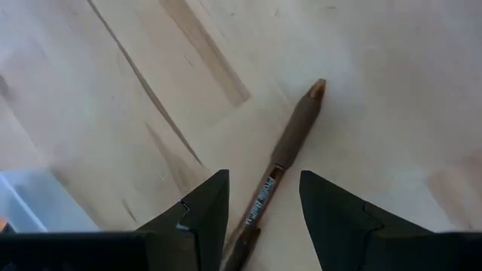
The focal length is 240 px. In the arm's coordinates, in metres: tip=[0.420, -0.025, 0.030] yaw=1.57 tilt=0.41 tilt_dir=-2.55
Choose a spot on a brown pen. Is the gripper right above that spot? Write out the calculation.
Brown pen: at (290, 143)
Spot straight below the gripper: (270, 174)
Offset right in the picture: about 0.010 m
Offset up in the picture: about 0.016 m
Picture right, in the arm's axes = (cos(yaw), sin(yaw)) = (cos(1.57), sin(1.57)) = (0.001, 1.000)
Picture up, in the arm's axes = (-sin(yaw), cos(yaw)) = (-1.000, 0.001)
Move = offset right * picture right + offset up * picture up = 0.010 * (0.001, 1.000) + 0.016 * (-1.000, 0.001) = (-0.016, 0.010) m
Goal = tip + move = (0.420, -0.025) + (-0.016, 0.010) = (0.404, -0.015) m
Length of the move = sqrt((-0.016)^2 + 0.010^2) = 0.019 m
Lined up (within 0.02 m)? 0.019 < 0.02, so yes
